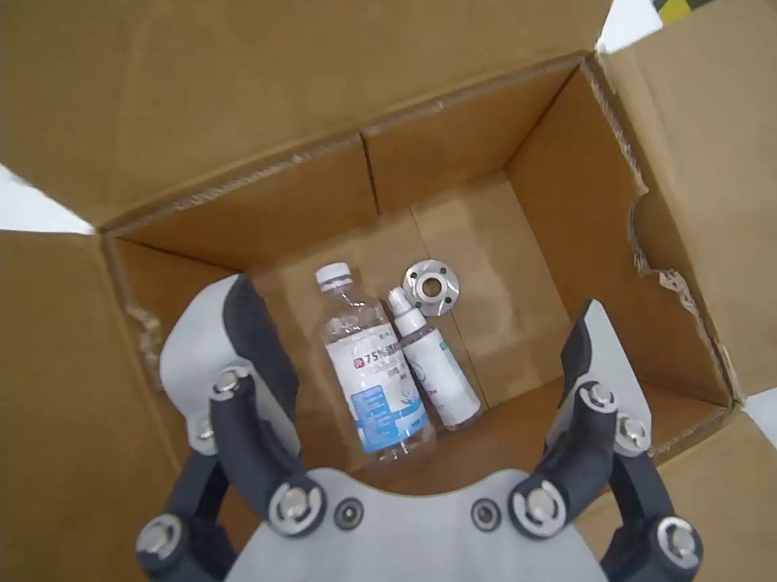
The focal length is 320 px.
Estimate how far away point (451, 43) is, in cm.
15.4
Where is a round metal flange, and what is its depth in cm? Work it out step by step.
Pixel: (430, 284)
Endpoints: (419, 262), (445, 312)
Apparent span = √((445 − 419)² + (312 − 262)²) = 56 px
Physical span ≈ 5.6 cm
Depth = focal length × physical span / apparent span = 320 × 5.6 / 56 = 32.0 cm
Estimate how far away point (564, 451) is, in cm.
6.9
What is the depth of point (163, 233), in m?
0.181
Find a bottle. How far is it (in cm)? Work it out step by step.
Pixel: (436, 369)
Endpoints: (390, 291), (468, 423)
Apparent span = √((468 − 390)² + (423 − 291)²) = 153 px
Physical span ≈ 13.6 cm
Depth = focal length × physical span / apparent span = 320 × 13.6 / 153 = 28.4 cm
